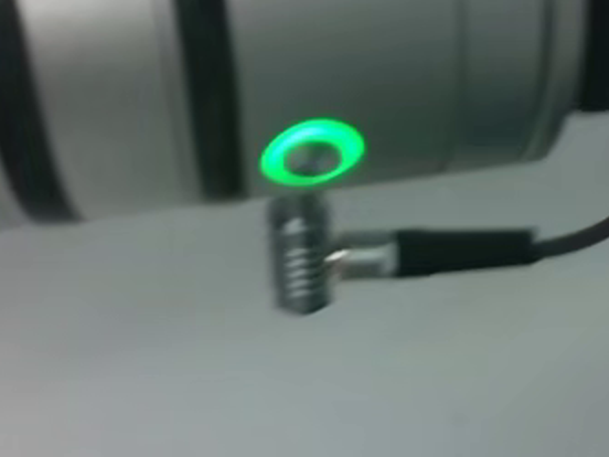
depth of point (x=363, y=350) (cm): 44.4
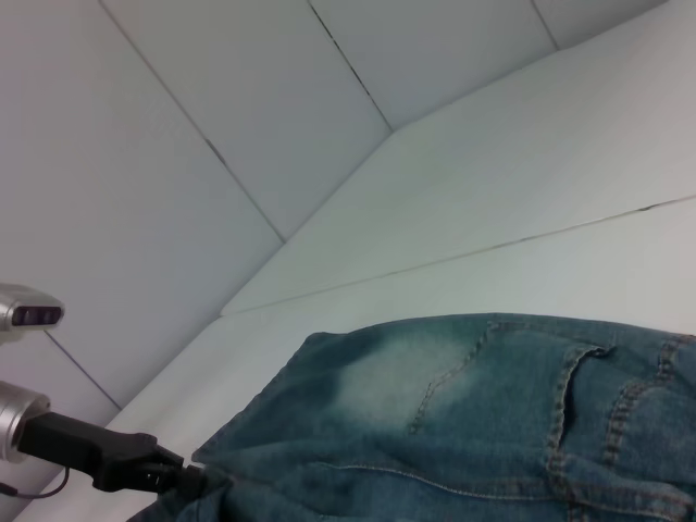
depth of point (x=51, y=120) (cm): 93.1
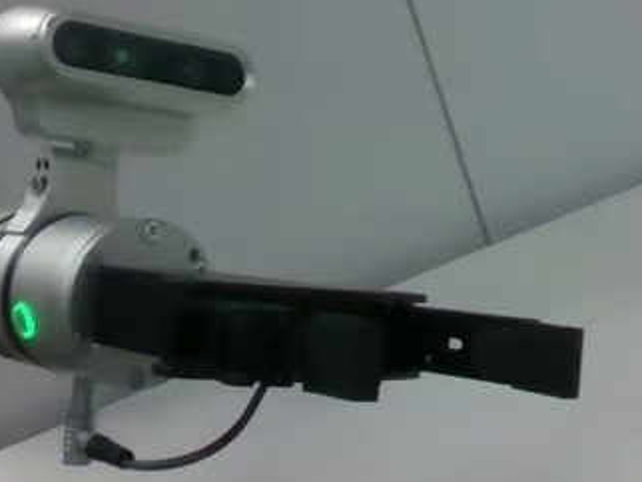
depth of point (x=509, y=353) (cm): 42.0
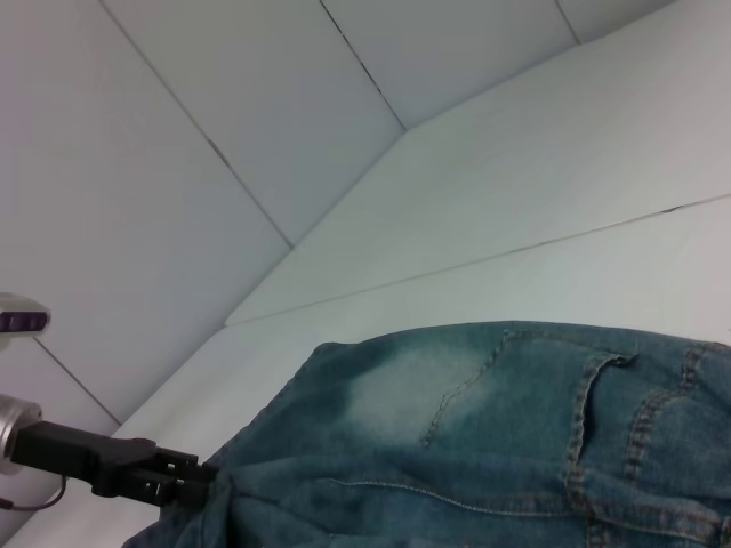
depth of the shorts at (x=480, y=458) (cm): 31.8
